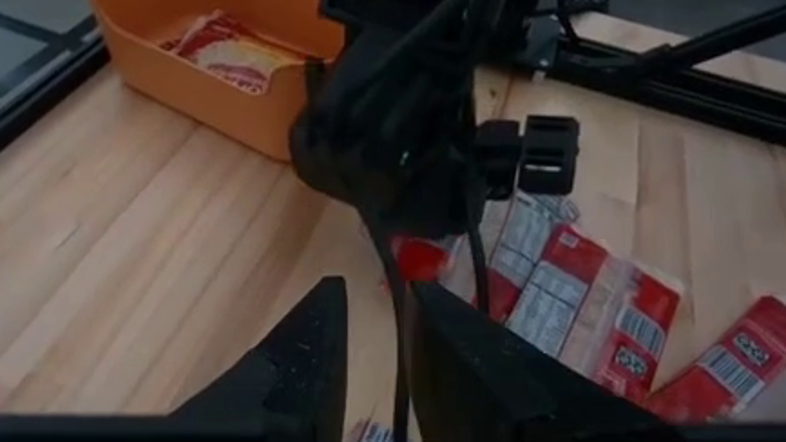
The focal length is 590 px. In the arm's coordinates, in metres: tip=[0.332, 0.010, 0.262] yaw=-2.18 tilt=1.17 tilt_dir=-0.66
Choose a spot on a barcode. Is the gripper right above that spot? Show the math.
Barcode: pixel (721, 365)
Going straight down, the gripper lands: below the image
Offset right in the image ≈ 0.292 m
Offset up in the image ≈ 0.153 m
Image right, in the arm's axes = (cos(yaw), sin(yaw)) = (cos(-2.18), sin(-2.18)) = (-0.572, -0.820)
Image up, in the arm's axes = (-sin(yaw), cos(yaw)) = (0.820, -0.572)
Move = offset right * image right + offset up * image up = 0.292 * (-0.572, -0.820) + 0.153 * (0.820, -0.572) = (-0.042, -0.327) m
Target = tip + move = (0.332, 0.010) + (-0.042, -0.327) = (0.290, -0.317) m
Length of the move = sqrt((-0.042)^2 + (-0.327)^2) = 0.330 m
Lined up (within 0.02 m)? 0.330 >= 0.02, so no
